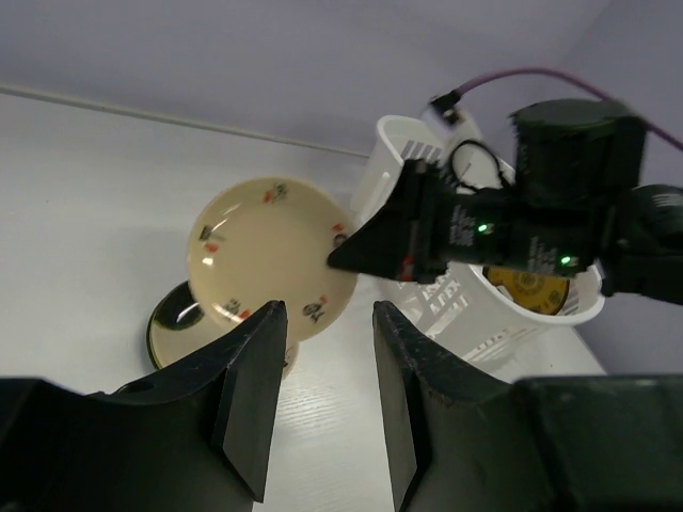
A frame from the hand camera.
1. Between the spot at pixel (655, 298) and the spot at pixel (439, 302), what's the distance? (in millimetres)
281
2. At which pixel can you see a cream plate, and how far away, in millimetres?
(267, 250), 379 mm
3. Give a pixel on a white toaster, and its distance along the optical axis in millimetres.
can't see any white toaster
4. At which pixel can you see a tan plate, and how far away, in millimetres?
(175, 320), 419 mm
